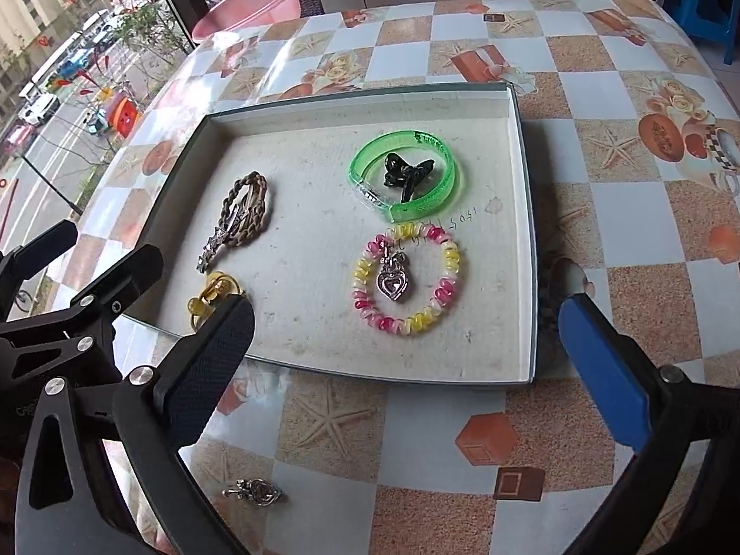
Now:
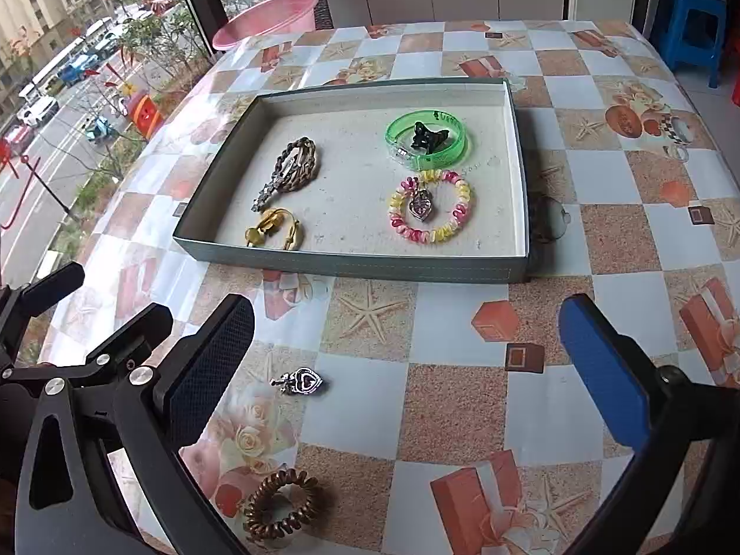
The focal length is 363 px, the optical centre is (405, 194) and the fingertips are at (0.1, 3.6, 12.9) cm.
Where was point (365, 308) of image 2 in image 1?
[325, 413]
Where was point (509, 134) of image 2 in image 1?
[514, 162]
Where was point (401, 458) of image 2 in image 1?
out of view
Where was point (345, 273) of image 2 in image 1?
[300, 368]
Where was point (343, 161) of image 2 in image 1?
[301, 205]
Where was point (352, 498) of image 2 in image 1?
out of view
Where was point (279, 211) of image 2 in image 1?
[223, 277]
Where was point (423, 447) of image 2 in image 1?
out of view
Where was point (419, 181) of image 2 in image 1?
[392, 240]
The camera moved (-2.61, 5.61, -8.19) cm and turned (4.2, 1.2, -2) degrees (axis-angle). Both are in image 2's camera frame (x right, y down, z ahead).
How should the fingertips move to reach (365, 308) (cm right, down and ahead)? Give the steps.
Match in image 1: (325, 413)
Lens distortion: too large to triangulate
Depth by eye ≈ 24.8 cm
Right of the camera ≈ -2.8 cm
Down from the camera ≈ 8.0 cm
From the fingertips = (right, down, depth) - fingertips = (-2.8, 8.0, 24.8) - (0.1, 3.6, 12.9) = (-2.9, 4.4, 11.9) cm
Between the fingers? no
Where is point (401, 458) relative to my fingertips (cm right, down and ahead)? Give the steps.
Match in image 1: out of view, so can't triangulate
Depth by eye ≈ 17.6 cm
Right of the camera ≈ -0.2 cm
Down from the camera ≈ 15.8 cm
From the fingertips = (right, down, depth) - fingertips = (-0.2, 15.8, 17.6) - (0.1, 3.6, 12.9) = (-0.3, 12.2, 4.7) cm
Between the fingers? no
